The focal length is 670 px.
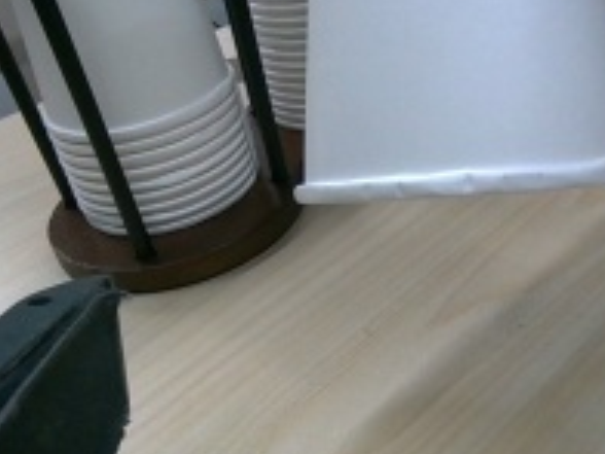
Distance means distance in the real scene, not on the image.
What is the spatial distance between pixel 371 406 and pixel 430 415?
0.67 inches

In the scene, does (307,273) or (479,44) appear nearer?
(479,44)

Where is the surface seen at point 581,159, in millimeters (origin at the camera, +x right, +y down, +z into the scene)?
(50, -12, 115)

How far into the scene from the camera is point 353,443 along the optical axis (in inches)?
7.03

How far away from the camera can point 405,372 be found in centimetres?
19.6

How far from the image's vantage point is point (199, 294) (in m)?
0.246

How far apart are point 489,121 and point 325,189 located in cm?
3.3

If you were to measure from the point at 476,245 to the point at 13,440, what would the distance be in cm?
19.5

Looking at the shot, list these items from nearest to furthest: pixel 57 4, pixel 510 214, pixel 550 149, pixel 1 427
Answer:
pixel 1 427, pixel 550 149, pixel 57 4, pixel 510 214

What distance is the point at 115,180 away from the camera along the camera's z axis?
0.758ft

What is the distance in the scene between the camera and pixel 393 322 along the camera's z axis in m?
0.214

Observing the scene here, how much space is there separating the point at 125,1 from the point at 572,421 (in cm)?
18.6

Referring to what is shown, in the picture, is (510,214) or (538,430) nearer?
(538,430)

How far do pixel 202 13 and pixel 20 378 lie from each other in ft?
0.650

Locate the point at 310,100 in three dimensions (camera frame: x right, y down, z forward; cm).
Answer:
(0.2, -2.5, 13.7)

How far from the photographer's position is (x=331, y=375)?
0.201 m

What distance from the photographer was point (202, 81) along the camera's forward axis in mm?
247

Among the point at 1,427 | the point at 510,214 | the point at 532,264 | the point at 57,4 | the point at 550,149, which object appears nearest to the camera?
the point at 1,427

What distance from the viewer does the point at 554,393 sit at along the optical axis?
17.8 cm

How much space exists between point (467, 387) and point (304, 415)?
0.156 ft

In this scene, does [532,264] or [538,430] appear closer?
[538,430]

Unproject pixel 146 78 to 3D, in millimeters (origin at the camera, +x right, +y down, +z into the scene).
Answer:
(-52, -50, 234)

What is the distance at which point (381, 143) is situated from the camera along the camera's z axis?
0.122m
